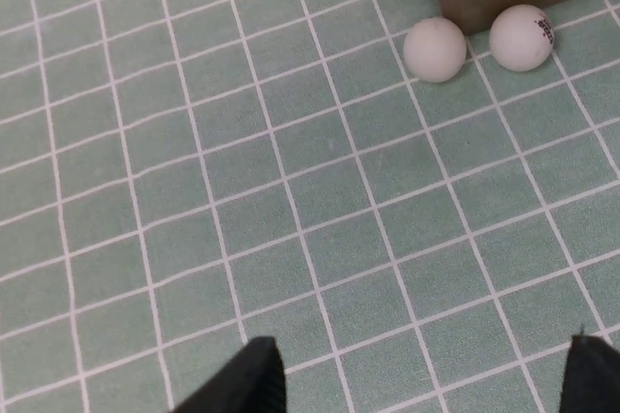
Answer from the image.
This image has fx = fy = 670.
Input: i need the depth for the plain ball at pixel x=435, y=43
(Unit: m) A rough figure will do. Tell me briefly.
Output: The range from the camera to the plain ball at pixel x=435, y=43 is 0.41 meters.
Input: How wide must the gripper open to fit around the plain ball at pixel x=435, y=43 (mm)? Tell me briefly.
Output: Width-wise, the plain ball at pixel x=435, y=43 comes in at 39 millimeters.
